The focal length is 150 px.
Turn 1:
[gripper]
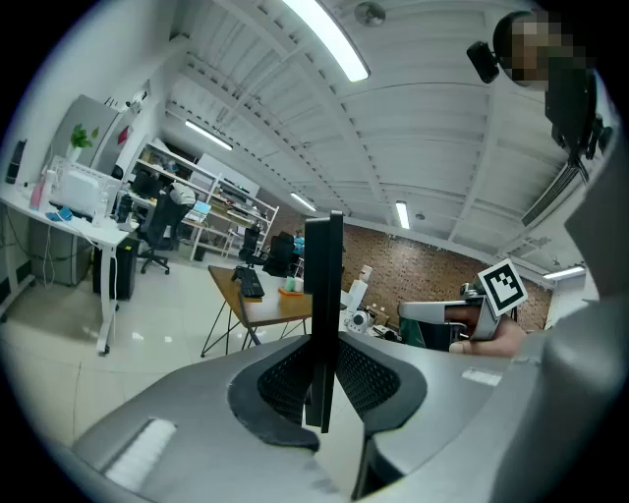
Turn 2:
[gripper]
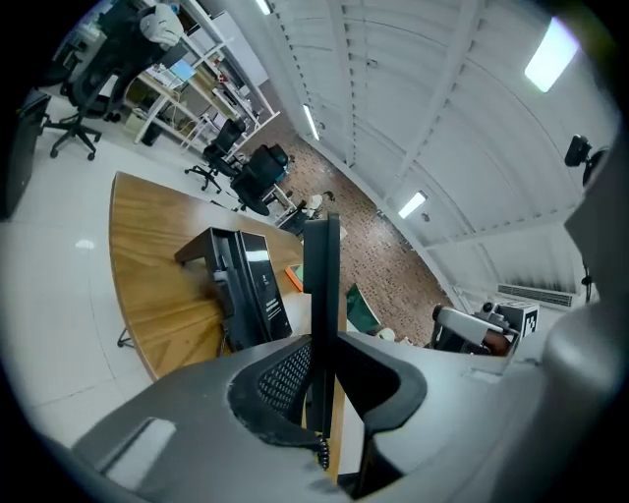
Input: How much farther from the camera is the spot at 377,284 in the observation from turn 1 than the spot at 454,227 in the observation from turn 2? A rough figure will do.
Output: 1.6 m
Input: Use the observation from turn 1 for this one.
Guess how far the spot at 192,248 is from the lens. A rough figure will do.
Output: ~2.5 m
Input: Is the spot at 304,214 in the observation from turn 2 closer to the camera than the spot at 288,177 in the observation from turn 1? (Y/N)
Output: Y
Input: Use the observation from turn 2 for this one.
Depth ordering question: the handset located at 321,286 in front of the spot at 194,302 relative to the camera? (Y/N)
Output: Y
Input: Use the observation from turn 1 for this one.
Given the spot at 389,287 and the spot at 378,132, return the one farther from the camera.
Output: the spot at 389,287
